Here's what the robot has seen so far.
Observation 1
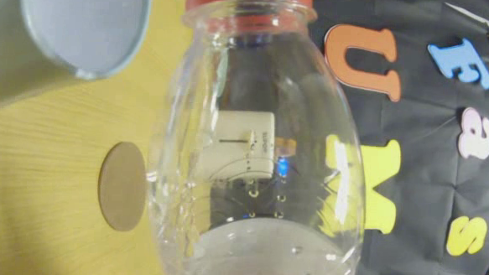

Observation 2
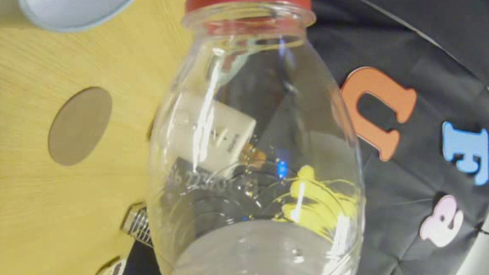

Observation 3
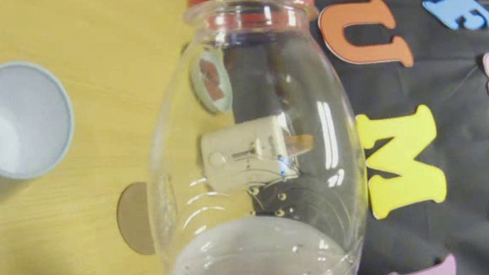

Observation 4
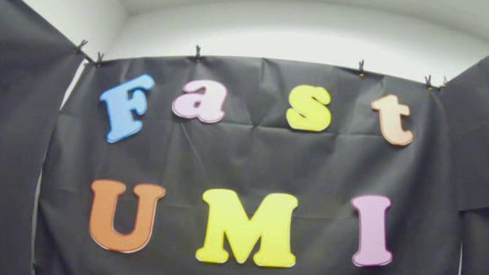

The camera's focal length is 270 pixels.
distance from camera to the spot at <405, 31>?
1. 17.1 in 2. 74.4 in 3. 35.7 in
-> 2.
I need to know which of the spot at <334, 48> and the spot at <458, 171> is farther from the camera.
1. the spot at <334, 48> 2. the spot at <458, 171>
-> 1.
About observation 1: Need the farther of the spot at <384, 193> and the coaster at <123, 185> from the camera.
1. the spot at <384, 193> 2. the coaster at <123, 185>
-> 1.
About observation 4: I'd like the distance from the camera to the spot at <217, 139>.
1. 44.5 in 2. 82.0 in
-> 1.
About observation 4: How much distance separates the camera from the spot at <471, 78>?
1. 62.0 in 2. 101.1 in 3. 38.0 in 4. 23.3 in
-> 3.
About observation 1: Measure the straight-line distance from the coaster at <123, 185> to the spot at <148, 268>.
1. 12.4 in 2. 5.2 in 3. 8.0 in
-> 2.
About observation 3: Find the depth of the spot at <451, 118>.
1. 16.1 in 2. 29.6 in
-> 2.
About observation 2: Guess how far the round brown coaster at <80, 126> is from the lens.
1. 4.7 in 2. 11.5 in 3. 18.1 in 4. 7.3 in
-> 2.
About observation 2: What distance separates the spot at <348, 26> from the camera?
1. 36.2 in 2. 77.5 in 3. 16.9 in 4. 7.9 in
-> 1.
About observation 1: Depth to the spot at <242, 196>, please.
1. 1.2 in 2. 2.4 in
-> 2.
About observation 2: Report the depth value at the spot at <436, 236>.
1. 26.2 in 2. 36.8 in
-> 2.
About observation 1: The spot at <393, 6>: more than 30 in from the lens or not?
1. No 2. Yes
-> 2.
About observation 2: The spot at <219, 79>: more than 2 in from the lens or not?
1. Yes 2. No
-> 1.
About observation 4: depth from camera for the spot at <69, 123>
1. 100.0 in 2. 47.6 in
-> 2.
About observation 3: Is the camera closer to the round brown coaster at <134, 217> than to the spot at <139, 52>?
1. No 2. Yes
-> 2.
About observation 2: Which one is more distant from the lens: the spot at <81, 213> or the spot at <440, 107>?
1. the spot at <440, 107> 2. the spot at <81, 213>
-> 1.
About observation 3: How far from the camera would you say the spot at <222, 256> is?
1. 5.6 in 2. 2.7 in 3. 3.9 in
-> 2.
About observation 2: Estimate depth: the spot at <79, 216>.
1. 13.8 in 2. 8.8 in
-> 1.
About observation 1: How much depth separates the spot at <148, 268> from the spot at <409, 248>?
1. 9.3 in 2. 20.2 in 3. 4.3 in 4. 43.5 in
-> 2.
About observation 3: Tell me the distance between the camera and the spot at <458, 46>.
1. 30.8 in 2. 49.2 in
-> 1.
